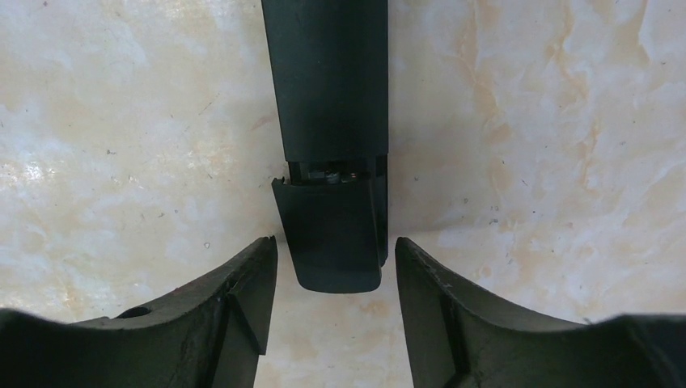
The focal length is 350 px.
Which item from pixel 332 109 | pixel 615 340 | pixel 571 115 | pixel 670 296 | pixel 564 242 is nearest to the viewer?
pixel 615 340

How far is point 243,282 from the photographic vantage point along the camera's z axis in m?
0.10

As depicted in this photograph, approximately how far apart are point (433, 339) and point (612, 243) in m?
0.14

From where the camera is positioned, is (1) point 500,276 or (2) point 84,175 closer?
(2) point 84,175

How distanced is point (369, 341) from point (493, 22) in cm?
16.3

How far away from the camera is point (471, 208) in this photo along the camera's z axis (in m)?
0.16

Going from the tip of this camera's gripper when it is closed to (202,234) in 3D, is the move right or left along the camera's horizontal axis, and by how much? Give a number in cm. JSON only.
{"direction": "left", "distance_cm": 5.7}

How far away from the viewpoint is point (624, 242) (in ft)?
0.57

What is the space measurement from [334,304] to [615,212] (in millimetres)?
143

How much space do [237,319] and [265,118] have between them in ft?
0.24

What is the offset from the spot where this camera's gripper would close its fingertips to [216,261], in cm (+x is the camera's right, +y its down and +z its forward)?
(-5.4, 0.9, 1.0)

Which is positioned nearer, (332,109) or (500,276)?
(332,109)

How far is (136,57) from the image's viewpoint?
116 millimetres

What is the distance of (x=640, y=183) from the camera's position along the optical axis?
0.518 feet

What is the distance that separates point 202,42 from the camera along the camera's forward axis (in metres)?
0.12

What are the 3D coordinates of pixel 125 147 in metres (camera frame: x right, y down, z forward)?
(-0.082, -0.018, 0.131)

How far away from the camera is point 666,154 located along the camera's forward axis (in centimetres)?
15.2

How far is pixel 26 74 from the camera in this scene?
116 mm

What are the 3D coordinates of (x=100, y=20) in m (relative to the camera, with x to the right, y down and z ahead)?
(-0.078, -0.056, 0.110)

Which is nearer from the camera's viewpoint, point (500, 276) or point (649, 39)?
point (649, 39)

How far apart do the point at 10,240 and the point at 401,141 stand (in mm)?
168

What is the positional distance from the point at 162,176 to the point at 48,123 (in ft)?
0.14

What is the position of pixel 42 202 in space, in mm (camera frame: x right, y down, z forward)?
(-120, 2, 138)

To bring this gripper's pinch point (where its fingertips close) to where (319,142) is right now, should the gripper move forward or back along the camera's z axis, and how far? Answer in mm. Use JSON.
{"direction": "back", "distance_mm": 27}

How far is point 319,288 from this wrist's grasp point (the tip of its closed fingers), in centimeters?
2.3

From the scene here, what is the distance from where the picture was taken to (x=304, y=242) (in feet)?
0.47

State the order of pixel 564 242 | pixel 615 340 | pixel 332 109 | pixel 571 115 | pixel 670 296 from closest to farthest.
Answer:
pixel 615 340
pixel 332 109
pixel 571 115
pixel 564 242
pixel 670 296
